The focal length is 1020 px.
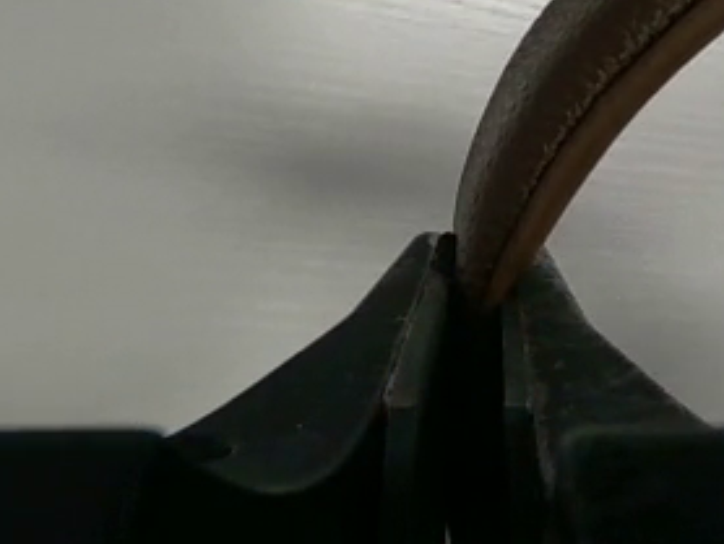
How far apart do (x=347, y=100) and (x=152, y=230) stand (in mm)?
58

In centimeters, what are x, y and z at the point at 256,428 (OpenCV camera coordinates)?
(-0.8, 1.2, 8.4)

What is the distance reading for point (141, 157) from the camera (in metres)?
0.258

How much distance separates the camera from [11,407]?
25.9 cm

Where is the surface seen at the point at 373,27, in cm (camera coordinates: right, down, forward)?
(0.3, -6.4, 26.6)

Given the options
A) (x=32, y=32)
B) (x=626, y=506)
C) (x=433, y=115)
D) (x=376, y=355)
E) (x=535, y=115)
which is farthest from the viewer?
(x=433, y=115)

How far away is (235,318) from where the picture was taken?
0.878 ft

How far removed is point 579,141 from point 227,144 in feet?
0.513

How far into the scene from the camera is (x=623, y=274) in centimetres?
28.9

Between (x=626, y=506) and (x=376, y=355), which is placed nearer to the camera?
(x=626, y=506)

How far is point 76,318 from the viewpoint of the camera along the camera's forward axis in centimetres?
26.0

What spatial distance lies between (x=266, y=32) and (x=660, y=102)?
11.4 centimetres

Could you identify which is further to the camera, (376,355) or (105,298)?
(105,298)

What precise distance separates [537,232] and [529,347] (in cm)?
2.5

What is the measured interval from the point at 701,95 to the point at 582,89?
0.618 ft

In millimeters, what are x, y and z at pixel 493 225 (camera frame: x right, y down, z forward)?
(16, -6, 122)

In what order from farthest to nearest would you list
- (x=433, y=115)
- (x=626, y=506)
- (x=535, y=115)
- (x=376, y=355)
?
(x=433, y=115)
(x=535, y=115)
(x=376, y=355)
(x=626, y=506)

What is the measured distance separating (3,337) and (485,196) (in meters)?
0.167

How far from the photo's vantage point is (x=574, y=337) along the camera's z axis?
102 millimetres

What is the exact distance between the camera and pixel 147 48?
25.5 cm

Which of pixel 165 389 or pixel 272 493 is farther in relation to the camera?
pixel 165 389

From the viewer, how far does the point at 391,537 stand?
78mm

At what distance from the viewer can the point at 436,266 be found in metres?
0.129
